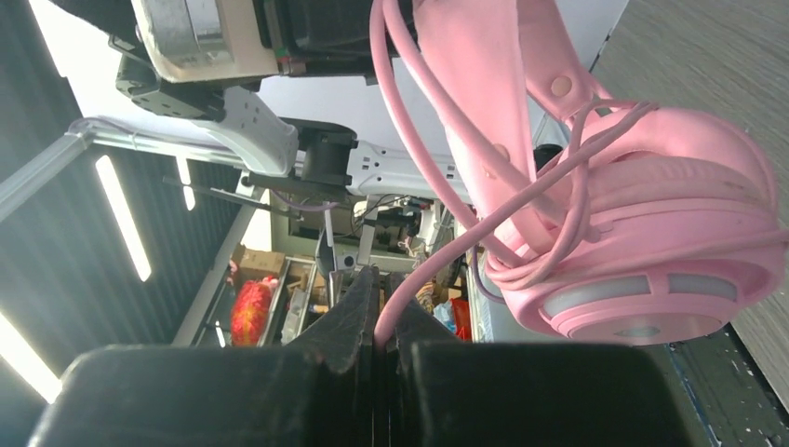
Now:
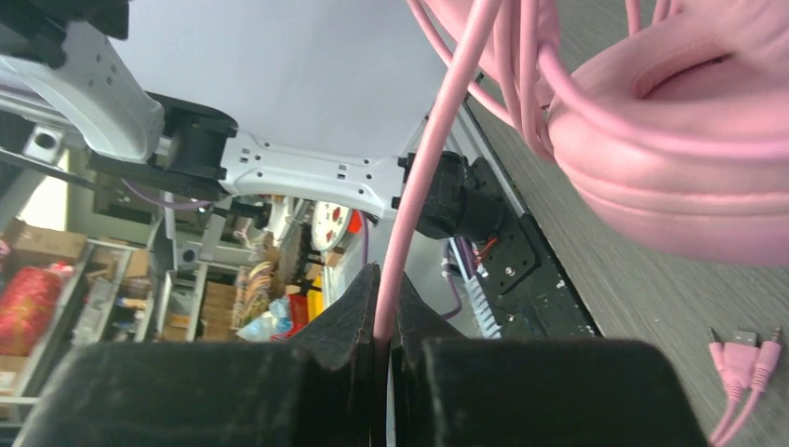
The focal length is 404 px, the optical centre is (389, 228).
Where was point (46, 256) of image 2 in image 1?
[259, 272]
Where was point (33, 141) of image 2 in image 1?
[240, 182]
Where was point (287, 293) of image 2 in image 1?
[450, 298]
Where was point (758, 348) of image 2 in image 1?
out of view
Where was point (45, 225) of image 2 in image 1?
[258, 248]
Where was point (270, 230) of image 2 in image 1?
[421, 237]
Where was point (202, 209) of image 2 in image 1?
[356, 221]
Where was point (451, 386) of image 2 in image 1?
on the gripper
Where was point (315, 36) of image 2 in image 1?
hidden
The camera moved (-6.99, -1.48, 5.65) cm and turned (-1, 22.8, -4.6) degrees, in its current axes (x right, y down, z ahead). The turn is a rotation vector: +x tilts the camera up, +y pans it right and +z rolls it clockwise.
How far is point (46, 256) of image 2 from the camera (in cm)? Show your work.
Match in image 1: (259, 272)
Lens distortion: small
Without the rotation = (259, 272) rotated by (1, -22.8, 4.6) degrees = (39, 254)
Disparity in x = 39 - 46 = -7 px, too small to triangulate
Depth by eye ~ 332.0 cm
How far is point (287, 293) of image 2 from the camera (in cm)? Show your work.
Match in image 1: (450, 298)
Lens distortion: small
Without the rotation = (450, 298) rotated by (1, -22.8, 4.6) degrees = (281, 290)
Disparity in x = 281 - 287 = -6 px, too small to triangulate
Depth by eye ~ 318.2 cm
